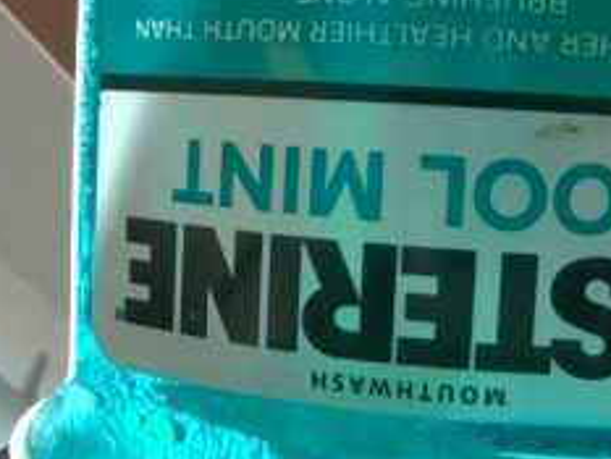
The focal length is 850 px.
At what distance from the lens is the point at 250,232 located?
72 mm

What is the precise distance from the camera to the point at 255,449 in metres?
0.071

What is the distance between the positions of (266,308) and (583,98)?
0.101ft

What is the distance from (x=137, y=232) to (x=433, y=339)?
0.091ft

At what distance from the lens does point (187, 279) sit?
7.5 cm

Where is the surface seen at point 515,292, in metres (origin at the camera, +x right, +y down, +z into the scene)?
(0.017, 0.005, 0.066)

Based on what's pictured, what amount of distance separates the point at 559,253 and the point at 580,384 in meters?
0.011

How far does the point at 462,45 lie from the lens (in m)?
0.065

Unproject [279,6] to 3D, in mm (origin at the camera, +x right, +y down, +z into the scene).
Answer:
(-2, -18, 69)

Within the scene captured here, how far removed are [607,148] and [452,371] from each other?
0.021m

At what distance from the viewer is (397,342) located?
68mm

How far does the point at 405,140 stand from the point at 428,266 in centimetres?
1.0

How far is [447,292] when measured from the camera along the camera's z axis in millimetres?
67

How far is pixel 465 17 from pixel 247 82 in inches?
0.73

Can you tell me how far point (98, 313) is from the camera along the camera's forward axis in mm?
81

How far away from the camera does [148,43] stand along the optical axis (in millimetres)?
75

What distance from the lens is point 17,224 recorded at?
280.1 centimetres

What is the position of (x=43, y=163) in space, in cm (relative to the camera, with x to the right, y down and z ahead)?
(-81.0, -21.3, 280.1)
